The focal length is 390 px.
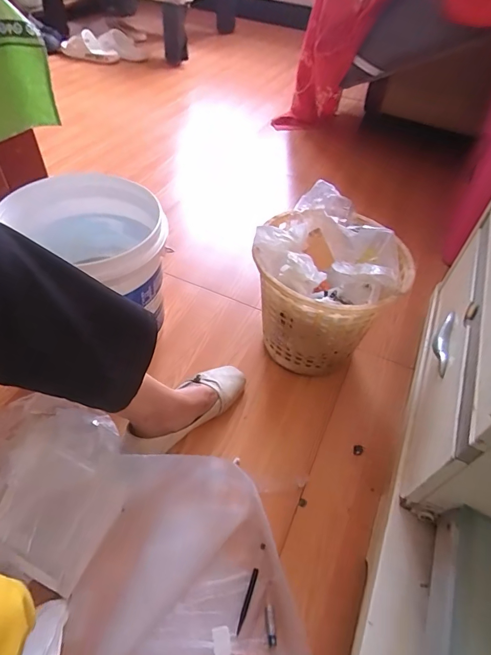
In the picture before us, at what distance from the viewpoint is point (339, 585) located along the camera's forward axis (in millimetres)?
556

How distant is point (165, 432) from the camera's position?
0.595m

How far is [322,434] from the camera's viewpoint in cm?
70.1

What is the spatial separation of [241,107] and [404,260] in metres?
1.323

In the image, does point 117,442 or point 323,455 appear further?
point 323,455

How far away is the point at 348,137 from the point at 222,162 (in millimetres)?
560

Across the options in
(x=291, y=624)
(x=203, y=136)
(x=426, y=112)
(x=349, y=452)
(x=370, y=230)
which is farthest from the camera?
(x=203, y=136)

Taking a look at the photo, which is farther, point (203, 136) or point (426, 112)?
point (203, 136)

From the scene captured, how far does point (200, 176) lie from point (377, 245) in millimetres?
1398

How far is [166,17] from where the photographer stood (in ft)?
6.467

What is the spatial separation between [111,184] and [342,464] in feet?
2.100

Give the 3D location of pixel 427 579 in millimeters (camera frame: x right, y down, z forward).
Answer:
(215, 297, 463)

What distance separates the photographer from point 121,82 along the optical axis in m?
1.750

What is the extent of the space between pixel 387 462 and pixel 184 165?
1.655 meters

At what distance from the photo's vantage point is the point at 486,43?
3.058 ft

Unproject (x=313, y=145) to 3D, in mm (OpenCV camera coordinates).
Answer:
(250, -667, 1440)

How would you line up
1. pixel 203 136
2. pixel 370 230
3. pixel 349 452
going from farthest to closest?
pixel 203 136 → pixel 349 452 → pixel 370 230

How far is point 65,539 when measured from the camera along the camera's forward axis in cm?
51.1

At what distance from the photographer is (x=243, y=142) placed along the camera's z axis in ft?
5.430

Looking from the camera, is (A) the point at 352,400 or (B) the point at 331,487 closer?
(B) the point at 331,487

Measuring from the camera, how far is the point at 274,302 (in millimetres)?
647

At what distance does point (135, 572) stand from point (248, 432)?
278mm

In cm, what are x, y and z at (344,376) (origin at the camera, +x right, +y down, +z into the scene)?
(19.3, 9.5, 76.1)
